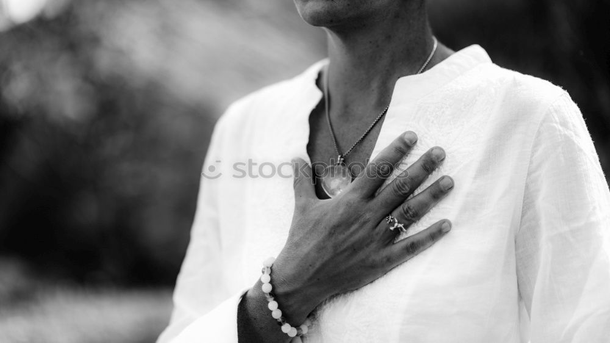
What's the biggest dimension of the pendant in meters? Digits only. 0.037
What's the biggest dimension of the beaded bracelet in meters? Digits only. 0.076
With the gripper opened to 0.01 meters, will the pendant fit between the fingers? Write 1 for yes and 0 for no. 0
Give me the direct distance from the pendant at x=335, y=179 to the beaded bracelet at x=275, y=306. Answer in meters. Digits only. 0.134
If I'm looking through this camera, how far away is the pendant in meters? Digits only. 0.849
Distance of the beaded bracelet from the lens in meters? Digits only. 0.795
